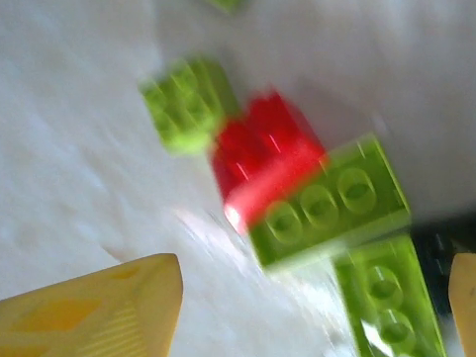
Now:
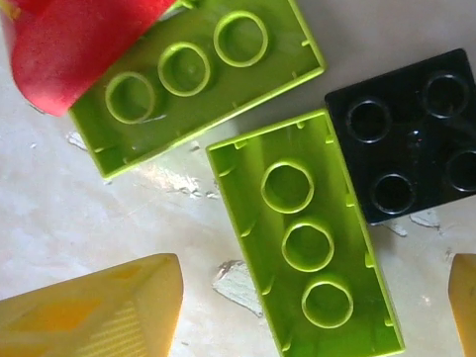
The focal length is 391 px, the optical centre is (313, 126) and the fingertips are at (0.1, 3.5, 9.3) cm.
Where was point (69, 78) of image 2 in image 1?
[253, 214]
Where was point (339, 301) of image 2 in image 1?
out of view
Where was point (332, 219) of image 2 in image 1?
[411, 313]
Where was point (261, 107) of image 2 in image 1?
[365, 229]
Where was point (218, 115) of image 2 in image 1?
[337, 233]
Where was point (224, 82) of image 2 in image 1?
[343, 214]
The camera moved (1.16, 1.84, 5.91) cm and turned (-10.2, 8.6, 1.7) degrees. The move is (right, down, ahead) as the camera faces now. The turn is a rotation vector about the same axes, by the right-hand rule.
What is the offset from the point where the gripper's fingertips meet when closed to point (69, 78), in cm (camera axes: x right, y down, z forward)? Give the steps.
In image 1: (253, 214)
Lens distortion: small
With the camera's turn undone = (253, 214) rotated by (10.2, -8.6, -1.7) degrees = (195, 147)
Disparity in x = 195 - 69 = 126 px
Pixels from centre = 195 - 313 = -118 px
Depth = (focal length * move right - pixels from centre * move ahead) / disparity = (391 * 1.16 - (-118) * 5.91) / 126 = (453.56 - (-697.38)) / 126 = 1150.94 / 126 = 9.1 cm
Right of the camera = (x - centre x) * depth / focal length = (69 - 313) * 9.1 / 391 = -5.7 cm
Down from the camera = (y - centre y) * depth / focal length = (78 - 126) * 9.1 / 391 = -1.1 cm
From the fingertips = (right, down, depth) - fingertips = (-5.7, -1.1, 9.1) - (0.1, 3.5, 9.3) = (-5.8, -4.6, -0.2) cm
If I closed now, would that point be between the fingertips? no
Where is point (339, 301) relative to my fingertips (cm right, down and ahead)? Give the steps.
In image 1: out of view, so can't triangulate
Depth by eye ~ 10.2 cm
Right of the camera = (x - centre x) * depth / focal length = (339 - 313) * 10.2 / 391 = 0.7 cm
Down from the camera = (y - centre y) * depth / focal length = (301 - 126) * 10.2 / 391 = 4.6 cm
From the fingertips = (right, down, depth) - fingertips = (0.7, 4.6, 10.2) - (0.1, 3.5, 9.3) = (0.6, 1.1, 0.9) cm
If I closed now, would that point be between the fingertips? maybe
